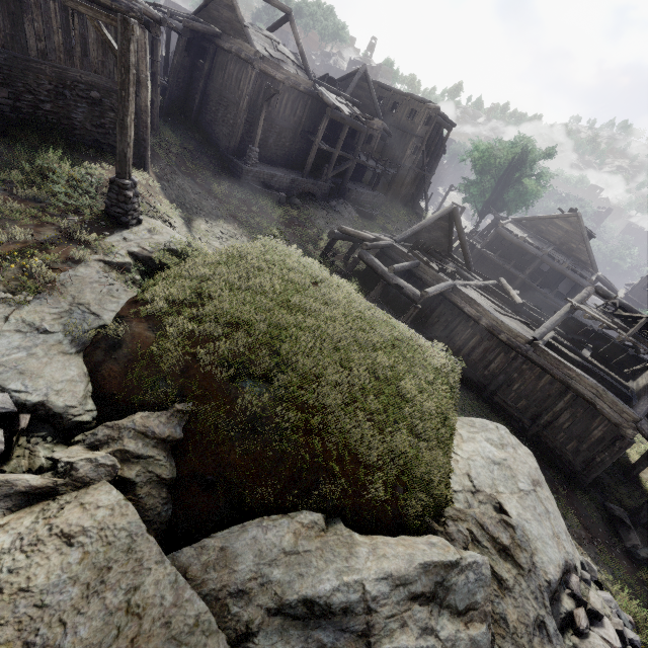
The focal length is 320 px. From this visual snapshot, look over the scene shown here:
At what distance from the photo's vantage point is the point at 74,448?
5250 mm

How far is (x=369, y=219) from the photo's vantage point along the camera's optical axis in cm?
2992

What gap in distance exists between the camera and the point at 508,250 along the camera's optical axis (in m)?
31.6

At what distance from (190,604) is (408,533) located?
4.18 metres

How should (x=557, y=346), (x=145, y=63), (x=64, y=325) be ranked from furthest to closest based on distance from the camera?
(x=557, y=346) → (x=145, y=63) → (x=64, y=325)

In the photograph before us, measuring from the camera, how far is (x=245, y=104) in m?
20.6

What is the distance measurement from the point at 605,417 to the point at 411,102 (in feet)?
106

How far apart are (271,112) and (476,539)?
25514mm

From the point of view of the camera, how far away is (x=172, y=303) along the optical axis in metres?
7.52

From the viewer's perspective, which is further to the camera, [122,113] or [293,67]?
[293,67]

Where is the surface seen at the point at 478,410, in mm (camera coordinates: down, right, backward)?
(4027, 7182, -15070)

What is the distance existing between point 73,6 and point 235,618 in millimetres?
12100

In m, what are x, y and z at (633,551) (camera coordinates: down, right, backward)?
(8.50, 11.56, -12.11)

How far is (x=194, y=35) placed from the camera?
2314 cm

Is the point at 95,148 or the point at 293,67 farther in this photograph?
the point at 293,67

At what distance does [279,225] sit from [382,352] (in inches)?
580

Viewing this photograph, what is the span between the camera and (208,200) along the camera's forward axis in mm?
18250

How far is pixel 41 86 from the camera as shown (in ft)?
36.9

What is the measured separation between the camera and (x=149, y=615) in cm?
379

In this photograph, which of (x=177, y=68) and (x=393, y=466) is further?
(x=177, y=68)

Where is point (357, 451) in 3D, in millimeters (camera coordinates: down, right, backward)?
(2551, 681, -6504)

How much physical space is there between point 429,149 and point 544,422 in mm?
32336

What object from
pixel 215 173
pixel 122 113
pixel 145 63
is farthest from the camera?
pixel 215 173
